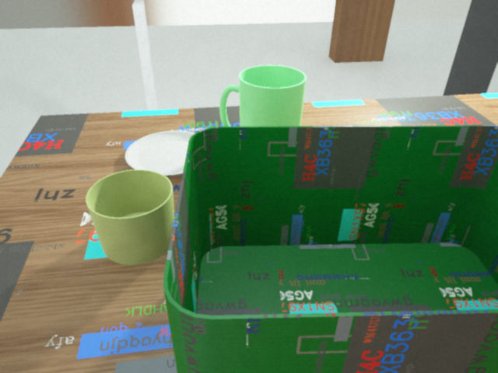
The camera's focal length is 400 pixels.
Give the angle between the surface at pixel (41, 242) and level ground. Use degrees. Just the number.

0

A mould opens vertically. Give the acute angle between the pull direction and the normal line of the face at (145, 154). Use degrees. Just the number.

1

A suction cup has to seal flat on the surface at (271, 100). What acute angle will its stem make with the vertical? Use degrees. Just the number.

89

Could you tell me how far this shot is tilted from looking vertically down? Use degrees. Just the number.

55

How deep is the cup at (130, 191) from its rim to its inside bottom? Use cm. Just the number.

5.9

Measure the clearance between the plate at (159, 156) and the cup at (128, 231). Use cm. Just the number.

7.6

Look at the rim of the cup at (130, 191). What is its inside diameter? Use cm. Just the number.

8.6

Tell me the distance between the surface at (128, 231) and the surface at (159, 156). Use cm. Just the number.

23.2

